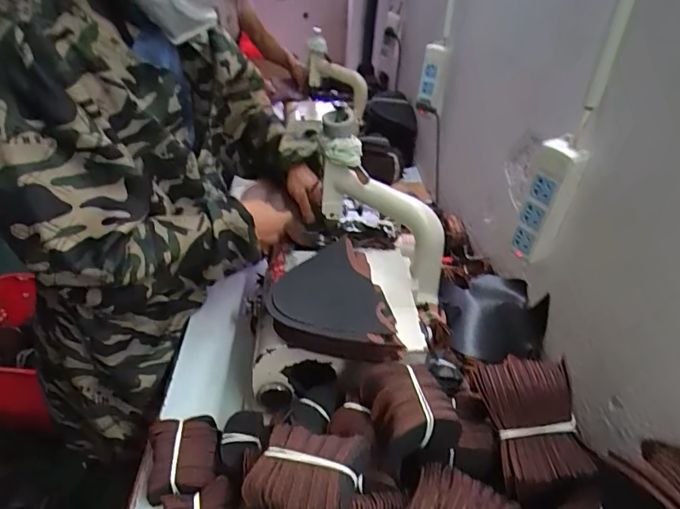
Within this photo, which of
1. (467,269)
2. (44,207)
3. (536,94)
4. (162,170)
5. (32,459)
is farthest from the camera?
(32,459)

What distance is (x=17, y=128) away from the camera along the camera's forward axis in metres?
0.507

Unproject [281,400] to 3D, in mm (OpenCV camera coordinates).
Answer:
(-76, 192, 627)

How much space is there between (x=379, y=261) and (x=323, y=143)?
201 mm

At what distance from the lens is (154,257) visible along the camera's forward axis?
0.618 metres

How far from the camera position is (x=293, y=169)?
2.717 feet

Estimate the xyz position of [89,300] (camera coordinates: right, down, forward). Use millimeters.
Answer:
(-345, 63, 656)

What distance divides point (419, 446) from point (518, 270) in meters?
0.431

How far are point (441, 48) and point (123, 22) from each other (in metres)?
0.811

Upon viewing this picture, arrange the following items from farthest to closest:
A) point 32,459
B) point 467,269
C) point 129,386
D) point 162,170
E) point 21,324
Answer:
point 21,324 → point 32,459 → point 467,269 → point 129,386 → point 162,170

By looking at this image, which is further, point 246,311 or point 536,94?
point 536,94

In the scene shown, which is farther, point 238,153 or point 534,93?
point 534,93

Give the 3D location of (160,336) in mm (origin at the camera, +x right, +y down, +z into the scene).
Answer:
(-304, 138, 806)

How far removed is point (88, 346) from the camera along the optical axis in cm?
77.6

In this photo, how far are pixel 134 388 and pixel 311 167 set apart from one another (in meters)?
0.474

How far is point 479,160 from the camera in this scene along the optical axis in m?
1.142

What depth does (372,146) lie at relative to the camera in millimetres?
1259

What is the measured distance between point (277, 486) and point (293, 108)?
1.193 meters

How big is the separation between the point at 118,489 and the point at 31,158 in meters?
1.175

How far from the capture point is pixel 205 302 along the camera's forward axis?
85.3cm

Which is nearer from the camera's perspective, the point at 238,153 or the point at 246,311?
the point at 246,311

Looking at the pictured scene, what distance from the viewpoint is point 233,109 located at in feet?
2.947

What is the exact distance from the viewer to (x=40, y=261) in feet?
1.871
